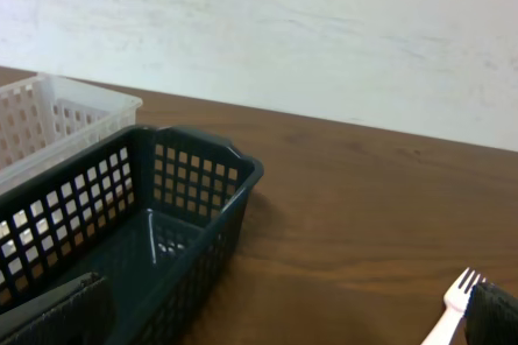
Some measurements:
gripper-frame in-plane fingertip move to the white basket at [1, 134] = left by 26.3 cm / down by 4.2 cm
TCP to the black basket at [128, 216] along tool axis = 22.3 cm
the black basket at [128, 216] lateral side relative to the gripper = left
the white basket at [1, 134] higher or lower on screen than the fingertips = higher
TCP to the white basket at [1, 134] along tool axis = 25.2 cm
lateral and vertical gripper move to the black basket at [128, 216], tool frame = left by 14.6 cm / down by 11.0 cm
